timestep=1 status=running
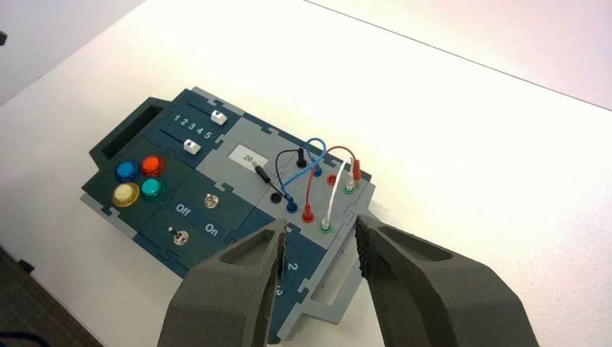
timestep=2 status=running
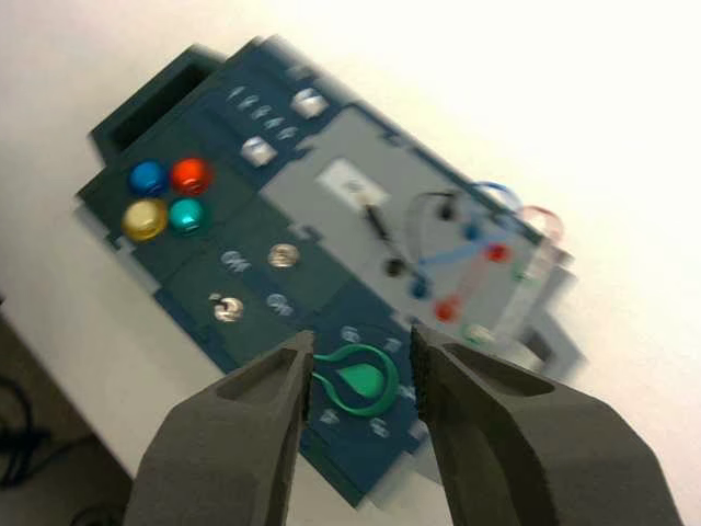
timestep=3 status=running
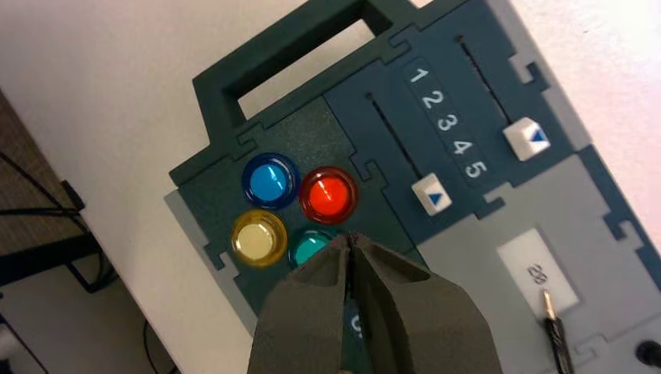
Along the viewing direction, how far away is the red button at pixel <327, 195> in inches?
~7.0 in

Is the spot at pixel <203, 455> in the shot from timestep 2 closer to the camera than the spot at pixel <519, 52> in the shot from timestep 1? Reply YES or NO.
YES

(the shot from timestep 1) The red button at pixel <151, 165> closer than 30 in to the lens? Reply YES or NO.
YES

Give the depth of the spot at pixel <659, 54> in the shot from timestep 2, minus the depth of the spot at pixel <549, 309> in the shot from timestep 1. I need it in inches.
3.6 in

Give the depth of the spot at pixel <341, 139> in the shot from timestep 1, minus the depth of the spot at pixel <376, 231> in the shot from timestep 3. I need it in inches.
12.8 in

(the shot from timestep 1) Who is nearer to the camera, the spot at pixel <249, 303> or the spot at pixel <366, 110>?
the spot at pixel <249, 303>

